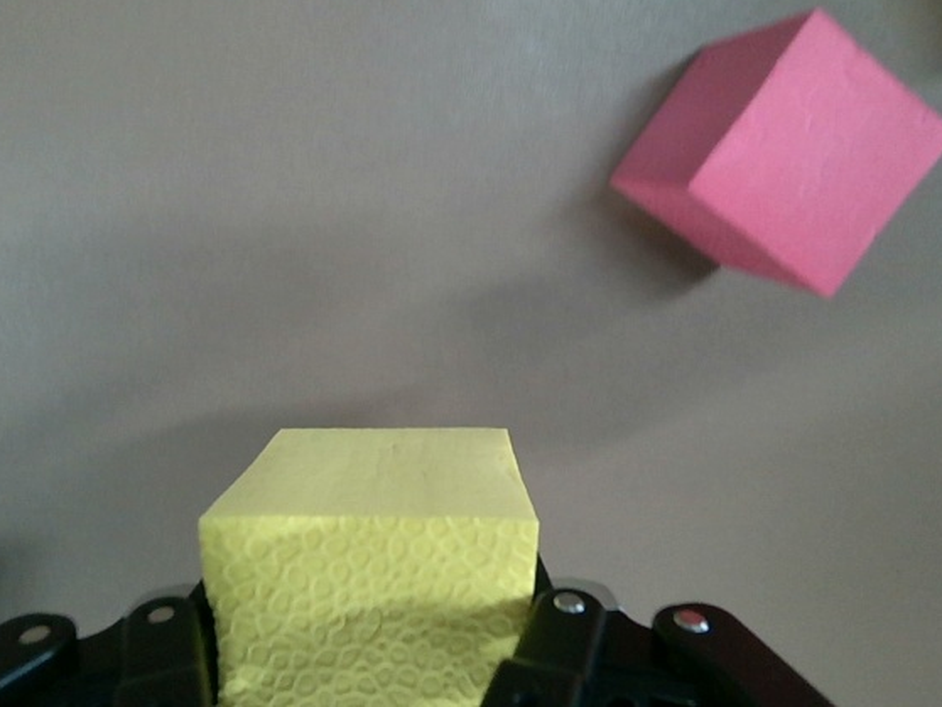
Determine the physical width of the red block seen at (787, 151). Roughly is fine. The red block seen at (787, 151): about 82 mm.
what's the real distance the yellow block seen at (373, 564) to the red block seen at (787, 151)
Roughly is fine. approx 162 mm
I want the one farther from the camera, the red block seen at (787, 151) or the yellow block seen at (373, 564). The red block lies farther out.
